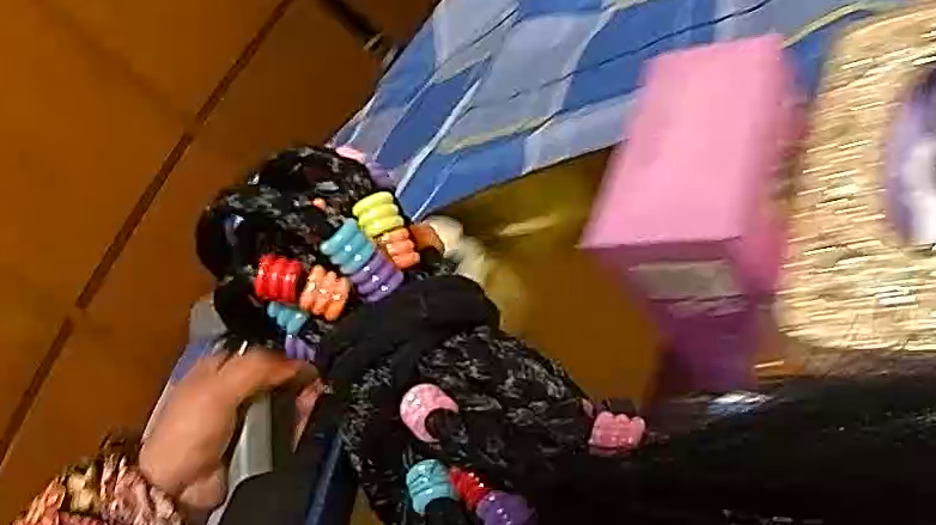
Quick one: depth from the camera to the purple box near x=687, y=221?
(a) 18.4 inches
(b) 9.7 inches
b

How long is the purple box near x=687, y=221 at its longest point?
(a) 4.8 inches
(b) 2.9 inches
a

